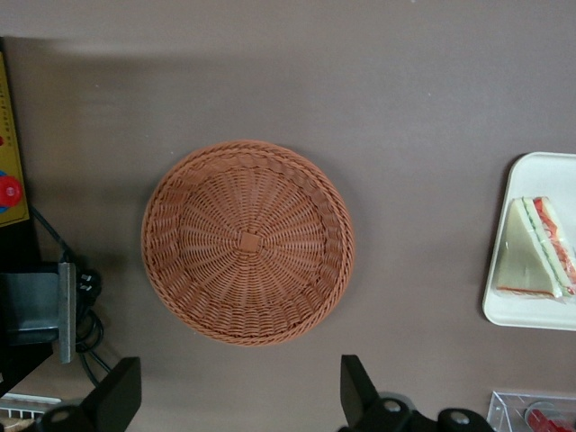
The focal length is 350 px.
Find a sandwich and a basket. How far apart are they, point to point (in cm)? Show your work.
Sandwich: at (536, 263), depth ≈ 46.8 cm
Basket: at (248, 238), depth ≈ 52.0 cm
Gap in the image plane ≈ 39.5 cm
Depth gap = 52.0 - 46.8 = 5.2 cm
Distance = √(gap in the image plane² + depth gap²) = √(39.5² + 5.2²) = 39.8 cm
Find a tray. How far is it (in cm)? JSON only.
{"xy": [541, 173], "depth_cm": 49.4}
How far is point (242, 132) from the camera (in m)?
0.50
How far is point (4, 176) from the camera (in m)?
0.46
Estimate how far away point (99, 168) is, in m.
0.52
